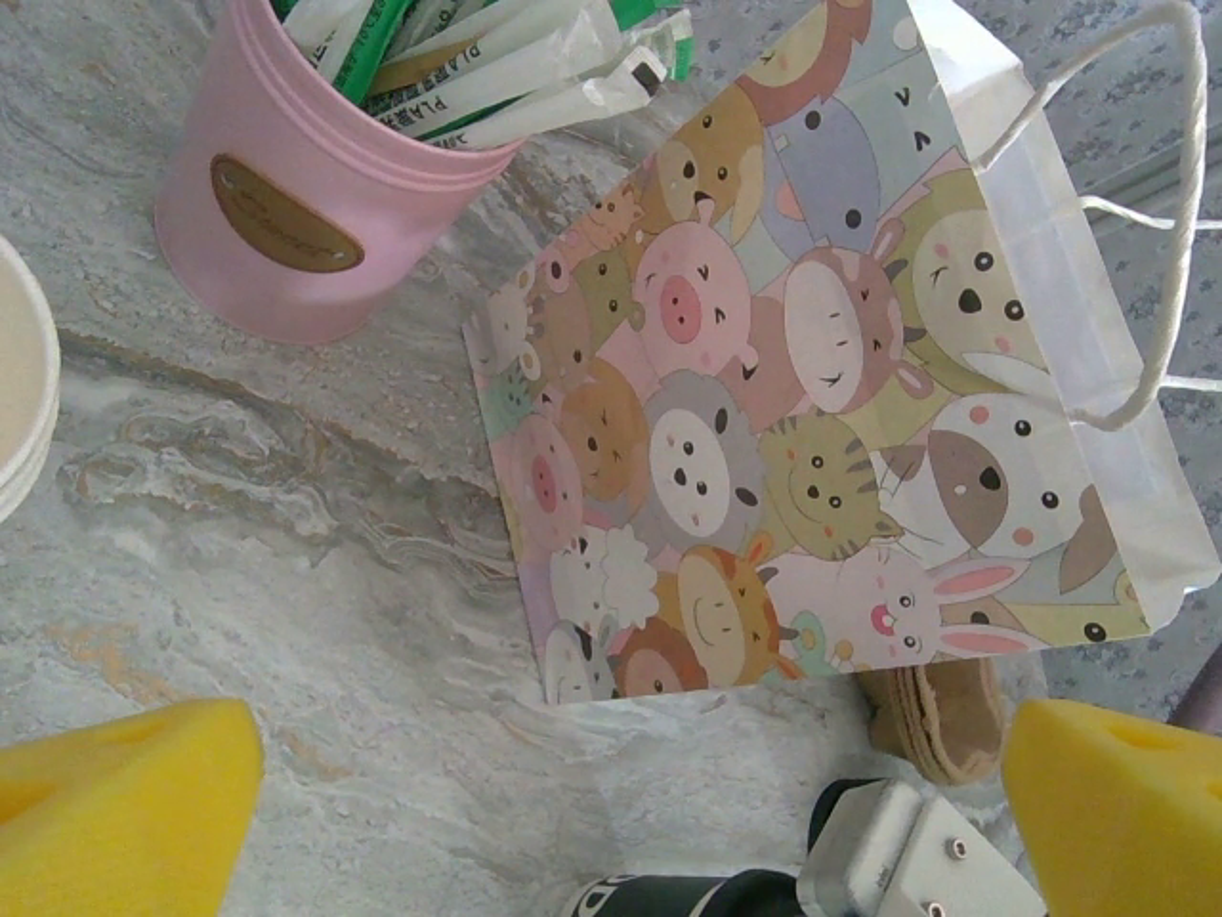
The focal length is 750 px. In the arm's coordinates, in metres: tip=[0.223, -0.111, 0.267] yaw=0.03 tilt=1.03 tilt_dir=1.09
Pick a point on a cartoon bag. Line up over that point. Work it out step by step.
Cartoon bag: at (816, 392)
Spot straight below the gripper: (200, 759)
Error right in the image ≈ 0.130 m
Error up in the image ≈ 0.116 m
Image right, in the arm's axes = (cos(yaw), sin(yaw)) = (cos(0.03), sin(0.03)) = (1.000, 0.030)
Image up, in the arm's axes = (-sin(yaw), cos(yaw)) = (-0.030, 1.000)
Move = error right · image right + error up · image up = 0.130 · (1.000, 0.030) + 0.116 · (-0.030, 1.000) = (0.127, 0.120) m
Target = tip + move = (0.223, -0.111) + (0.127, 0.120) = (0.350, 0.009) m
Length of the move = √(0.127² + 0.120²) = 0.175 m
Lined up before moving (within 0.02 m)? 0.175 ≥ 0.02, so no
